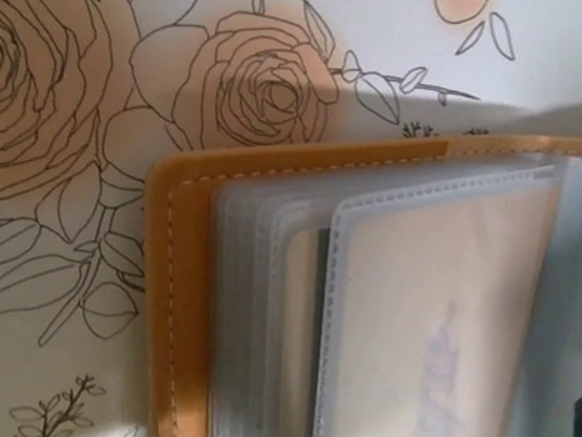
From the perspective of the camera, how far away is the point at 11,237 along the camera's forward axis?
0.267ft

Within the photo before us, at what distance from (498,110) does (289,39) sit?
0.159 ft

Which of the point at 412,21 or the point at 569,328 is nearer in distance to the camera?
the point at 412,21

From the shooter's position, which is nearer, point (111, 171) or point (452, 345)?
point (111, 171)

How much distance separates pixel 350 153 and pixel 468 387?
5.3cm

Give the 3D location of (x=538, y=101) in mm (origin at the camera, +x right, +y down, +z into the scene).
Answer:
(50, -23, 124)

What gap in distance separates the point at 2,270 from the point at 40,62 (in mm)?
30

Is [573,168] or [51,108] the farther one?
[573,168]

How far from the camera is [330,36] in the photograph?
98 mm

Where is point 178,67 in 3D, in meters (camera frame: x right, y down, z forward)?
(-0.017, -0.022, 0.087)

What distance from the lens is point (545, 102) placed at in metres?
0.125

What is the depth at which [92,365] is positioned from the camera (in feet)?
0.303

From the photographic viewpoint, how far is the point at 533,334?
0.125 meters

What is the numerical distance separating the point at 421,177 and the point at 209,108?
3.6 centimetres

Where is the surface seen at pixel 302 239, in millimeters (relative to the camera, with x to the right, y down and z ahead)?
(2, 3, 82)

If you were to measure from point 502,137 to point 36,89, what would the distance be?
0.088 metres

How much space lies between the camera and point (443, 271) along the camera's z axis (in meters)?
0.100

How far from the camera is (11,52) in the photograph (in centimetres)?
7.6

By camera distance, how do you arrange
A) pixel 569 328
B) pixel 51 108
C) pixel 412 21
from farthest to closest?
pixel 569 328 > pixel 412 21 > pixel 51 108

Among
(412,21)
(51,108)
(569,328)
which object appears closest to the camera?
(51,108)

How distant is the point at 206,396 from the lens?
96 mm

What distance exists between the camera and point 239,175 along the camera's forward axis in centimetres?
9.2

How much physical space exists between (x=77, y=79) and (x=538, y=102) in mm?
91
